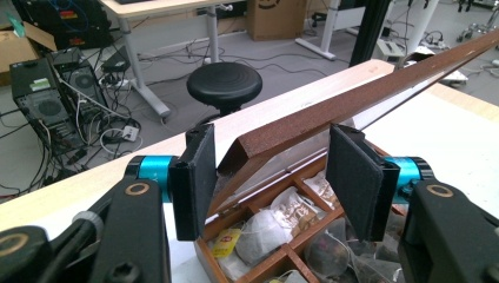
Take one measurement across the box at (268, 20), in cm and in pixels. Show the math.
Real size ≈ 57.3 cm
Edge pixels: (247, 20), (304, 20)
Size in pixels = 304 - 247 = 57 px
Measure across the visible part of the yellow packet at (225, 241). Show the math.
Real size ≈ 2.9 cm
Edge pixels: (218, 257), (232, 229)
Size in pixels = √((232 - 218)² + (257 - 229)²) = 31 px
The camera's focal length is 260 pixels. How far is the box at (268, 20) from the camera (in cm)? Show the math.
Distance from the camera = focal length · real size / size in pixels = 260 · 57.3 / 57 = 261.4 cm
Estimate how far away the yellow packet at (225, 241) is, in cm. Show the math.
Distance from the camera = focal length · real size / size in pixels = 260 · 2.9 / 31 = 24.3 cm
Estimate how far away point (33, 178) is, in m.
1.234
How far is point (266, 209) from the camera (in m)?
0.283
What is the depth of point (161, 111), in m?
1.524
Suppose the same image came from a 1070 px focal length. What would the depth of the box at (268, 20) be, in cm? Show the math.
Distance from the camera = focal length · real size / size in pixels = 1070 · 57.3 / 57 = 1075.6 cm
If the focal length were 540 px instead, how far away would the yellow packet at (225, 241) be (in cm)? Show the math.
Distance from the camera = focal length · real size / size in pixels = 540 · 2.9 / 31 = 50.5 cm
